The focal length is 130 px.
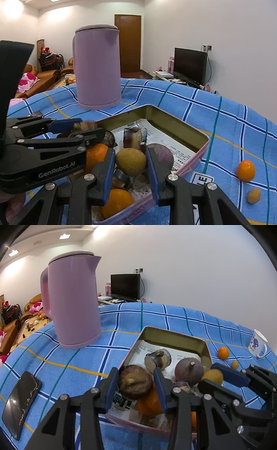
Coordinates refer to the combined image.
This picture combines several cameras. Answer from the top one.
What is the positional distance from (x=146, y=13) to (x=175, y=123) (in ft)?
14.186

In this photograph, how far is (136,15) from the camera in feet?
11.357

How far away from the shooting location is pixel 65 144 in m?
0.104

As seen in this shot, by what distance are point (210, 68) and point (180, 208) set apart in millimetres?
1824

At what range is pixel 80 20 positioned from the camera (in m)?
3.107

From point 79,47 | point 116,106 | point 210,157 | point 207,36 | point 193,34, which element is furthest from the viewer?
point 193,34

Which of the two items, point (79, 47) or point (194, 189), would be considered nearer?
point (194, 189)

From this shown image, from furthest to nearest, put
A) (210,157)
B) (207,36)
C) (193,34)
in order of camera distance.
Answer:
(193,34) > (207,36) > (210,157)

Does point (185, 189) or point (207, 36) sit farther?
point (207, 36)

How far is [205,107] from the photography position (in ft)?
1.006

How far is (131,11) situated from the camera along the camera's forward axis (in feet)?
11.090

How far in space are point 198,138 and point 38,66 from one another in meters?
4.548

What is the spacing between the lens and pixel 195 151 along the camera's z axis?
8.41 inches

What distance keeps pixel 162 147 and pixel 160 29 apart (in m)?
3.251

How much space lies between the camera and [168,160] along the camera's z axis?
0.154 meters

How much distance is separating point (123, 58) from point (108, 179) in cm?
437.8

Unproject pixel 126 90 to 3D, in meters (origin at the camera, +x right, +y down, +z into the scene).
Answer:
(-0.038, -0.072, 0.434)

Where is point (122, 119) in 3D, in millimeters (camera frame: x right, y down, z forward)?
(-30, 14, 251)

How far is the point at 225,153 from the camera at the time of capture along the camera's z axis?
0.211 meters

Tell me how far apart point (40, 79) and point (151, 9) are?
11.323ft

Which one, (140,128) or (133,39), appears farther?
(133,39)

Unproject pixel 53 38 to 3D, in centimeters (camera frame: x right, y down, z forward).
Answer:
(-262.4, -240.8, 307.4)

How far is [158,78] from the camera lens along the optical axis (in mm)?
2346
